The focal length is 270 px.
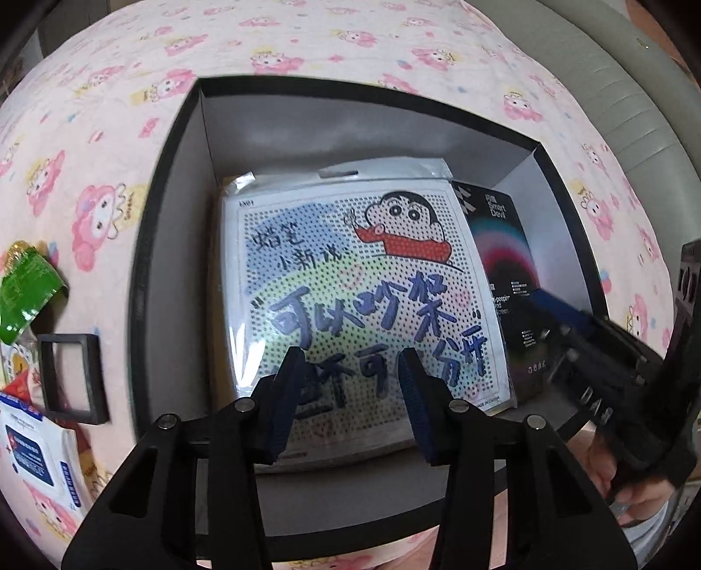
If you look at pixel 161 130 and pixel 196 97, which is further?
pixel 161 130

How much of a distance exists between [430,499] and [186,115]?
0.232 metres

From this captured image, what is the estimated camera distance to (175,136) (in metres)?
0.101

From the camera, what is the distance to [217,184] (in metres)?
0.197

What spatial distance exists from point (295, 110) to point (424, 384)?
175mm

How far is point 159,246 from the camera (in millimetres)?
96

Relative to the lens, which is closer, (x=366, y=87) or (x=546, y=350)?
(x=366, y=87)

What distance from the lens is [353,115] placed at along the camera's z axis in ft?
0.525

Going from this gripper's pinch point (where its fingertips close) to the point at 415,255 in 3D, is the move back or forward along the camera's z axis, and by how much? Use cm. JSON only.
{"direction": "forward", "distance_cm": 3.4}

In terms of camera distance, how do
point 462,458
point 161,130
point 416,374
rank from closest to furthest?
point 462,458 < point 416,374 < point 161,130

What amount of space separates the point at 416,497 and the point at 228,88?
24.7 cm

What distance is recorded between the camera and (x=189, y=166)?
4.94 inches

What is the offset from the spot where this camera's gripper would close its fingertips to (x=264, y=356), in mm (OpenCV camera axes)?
(-45, 3, 6)

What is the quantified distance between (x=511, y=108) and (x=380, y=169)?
348 millimetres

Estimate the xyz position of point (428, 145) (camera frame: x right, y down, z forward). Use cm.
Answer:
(6.5, -11.5, 19.3)

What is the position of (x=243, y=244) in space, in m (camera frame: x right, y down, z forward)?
(-0.063, -0.025, 0.152)

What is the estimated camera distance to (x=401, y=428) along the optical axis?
0.140 metres

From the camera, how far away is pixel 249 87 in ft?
0.413

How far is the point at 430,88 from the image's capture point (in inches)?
12.65

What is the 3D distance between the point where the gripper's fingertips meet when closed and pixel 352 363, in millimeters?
15

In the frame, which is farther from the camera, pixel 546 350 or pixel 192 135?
pixel 546 350

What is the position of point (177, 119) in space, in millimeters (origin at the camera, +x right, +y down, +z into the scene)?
(-90, -87, 99)

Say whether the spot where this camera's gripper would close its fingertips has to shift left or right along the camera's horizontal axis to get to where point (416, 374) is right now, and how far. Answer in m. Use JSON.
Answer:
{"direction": "right", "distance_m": 0.026}

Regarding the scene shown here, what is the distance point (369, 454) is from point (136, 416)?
126 mm

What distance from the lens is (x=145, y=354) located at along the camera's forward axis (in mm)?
76

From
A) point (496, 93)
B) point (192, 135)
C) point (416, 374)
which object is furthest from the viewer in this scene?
point (496, 93)

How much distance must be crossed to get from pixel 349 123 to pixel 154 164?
0.594 ft
